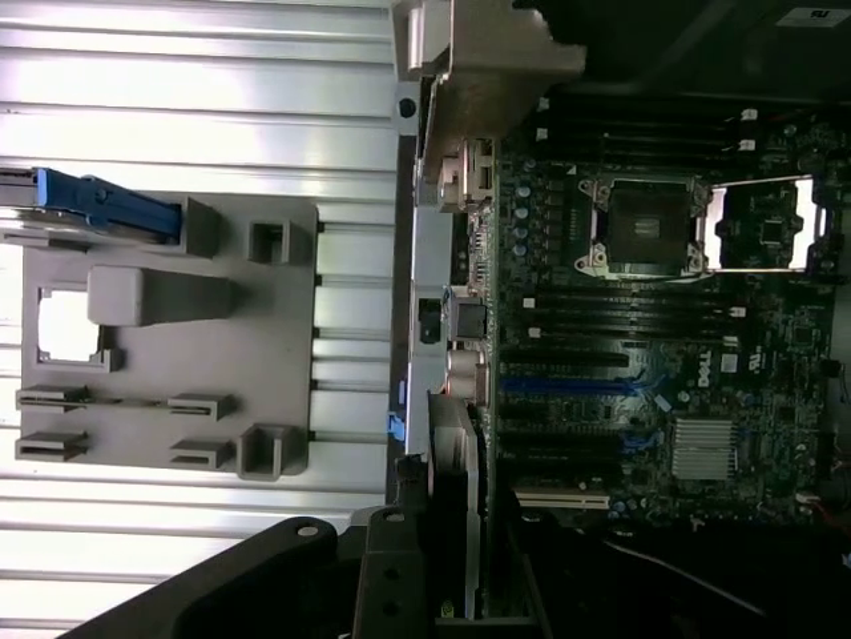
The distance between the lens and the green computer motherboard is 377 millimetres.
